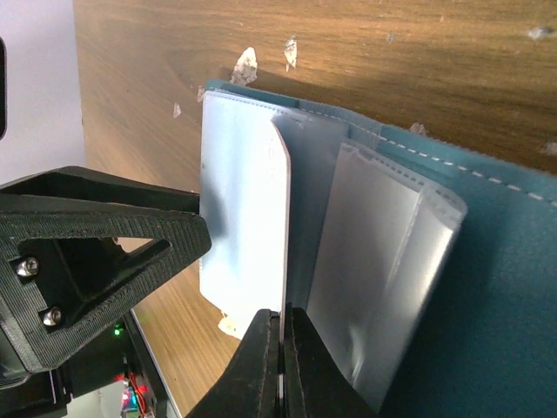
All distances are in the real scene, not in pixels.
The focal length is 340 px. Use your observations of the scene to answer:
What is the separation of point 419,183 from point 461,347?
37mm

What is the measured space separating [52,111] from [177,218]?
0.481m

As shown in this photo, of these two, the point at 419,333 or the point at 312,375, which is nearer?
the point at 312,375

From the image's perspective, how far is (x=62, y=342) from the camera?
0.127m

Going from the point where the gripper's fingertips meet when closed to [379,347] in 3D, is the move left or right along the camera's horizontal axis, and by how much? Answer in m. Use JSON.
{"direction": "right", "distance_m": 0.023}

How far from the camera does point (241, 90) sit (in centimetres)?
13.7

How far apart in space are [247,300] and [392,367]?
6.3cm

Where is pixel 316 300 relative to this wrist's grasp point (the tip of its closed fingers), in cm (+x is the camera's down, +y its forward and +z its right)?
(-0.6, 0.7, 1.1)

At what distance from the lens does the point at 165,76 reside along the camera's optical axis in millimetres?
203

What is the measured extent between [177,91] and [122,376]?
0.319 m

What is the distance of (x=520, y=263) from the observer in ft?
0.198

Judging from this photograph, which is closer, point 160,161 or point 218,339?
point 218,339

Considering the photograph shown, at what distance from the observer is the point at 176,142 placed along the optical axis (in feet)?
0.667

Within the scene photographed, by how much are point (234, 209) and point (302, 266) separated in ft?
0.127

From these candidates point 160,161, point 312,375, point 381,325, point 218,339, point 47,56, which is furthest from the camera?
point 47,56

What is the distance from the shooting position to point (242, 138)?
0.117 meters

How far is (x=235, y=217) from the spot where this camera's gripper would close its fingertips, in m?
0.047

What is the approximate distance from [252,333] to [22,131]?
560mm

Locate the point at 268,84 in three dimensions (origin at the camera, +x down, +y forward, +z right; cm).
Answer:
(-4.6, 12.5, -0.4)

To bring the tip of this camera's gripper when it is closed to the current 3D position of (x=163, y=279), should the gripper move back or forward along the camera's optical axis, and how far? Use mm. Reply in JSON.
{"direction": "forward", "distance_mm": 41}

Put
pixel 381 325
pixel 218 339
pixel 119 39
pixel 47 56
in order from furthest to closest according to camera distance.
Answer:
pixel 47 56, pixel 119 39, pixel 218 339, pixel 381 325

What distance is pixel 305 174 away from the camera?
9.5cm

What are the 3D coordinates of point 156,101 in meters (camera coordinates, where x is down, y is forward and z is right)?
(-0.072, 0.223, -0.081)

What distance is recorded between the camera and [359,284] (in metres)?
0.086

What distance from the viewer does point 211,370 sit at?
20.9 centimetres

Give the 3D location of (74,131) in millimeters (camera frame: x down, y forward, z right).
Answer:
(-120, 514, -313)

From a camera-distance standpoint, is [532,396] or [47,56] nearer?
[532,396]
